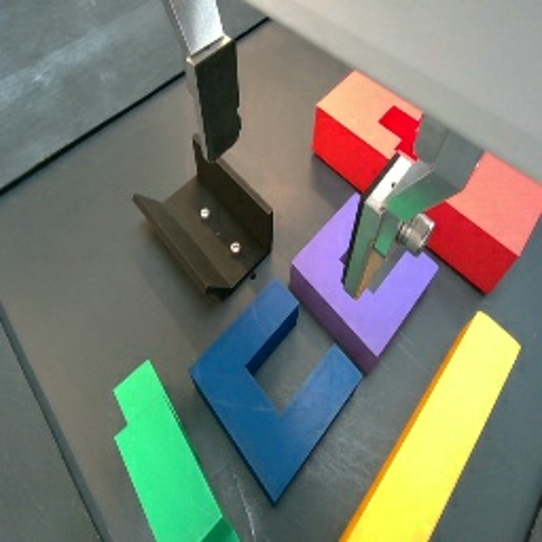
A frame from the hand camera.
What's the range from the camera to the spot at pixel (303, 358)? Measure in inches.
I'd estimate 11.9 in.
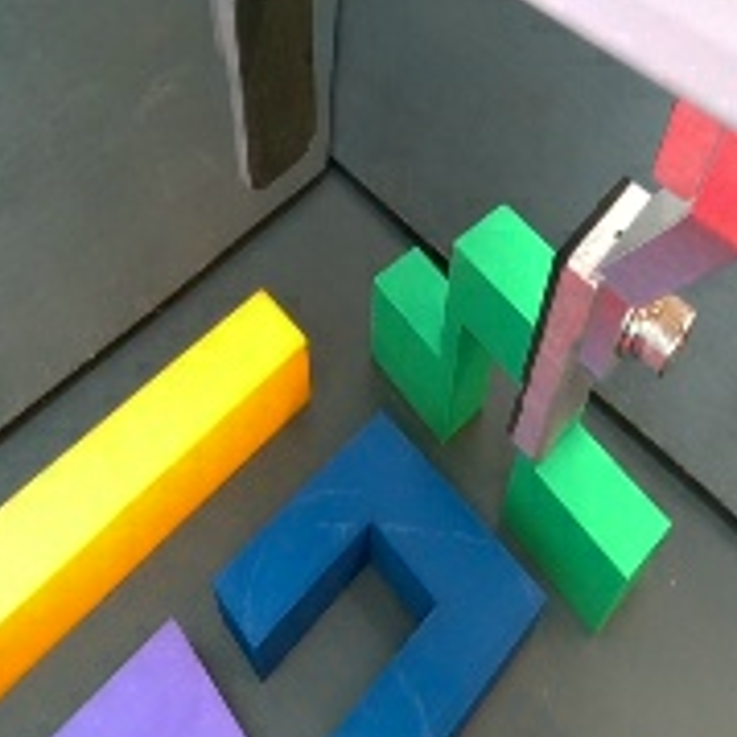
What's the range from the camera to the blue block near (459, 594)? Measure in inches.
I'd estimate 10.5 in.
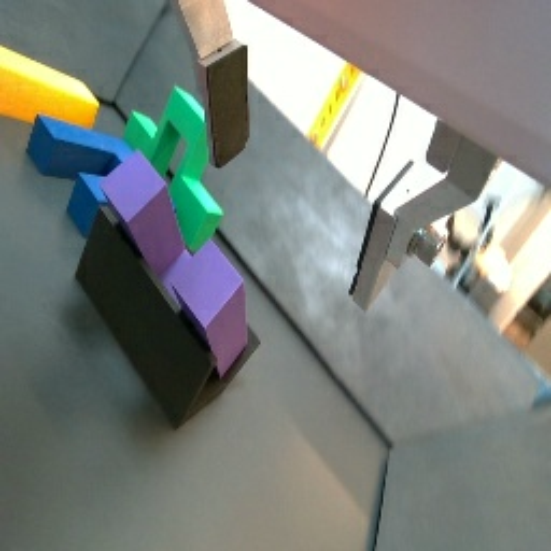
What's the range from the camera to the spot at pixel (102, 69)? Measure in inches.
I'd estimate 20.0 in.
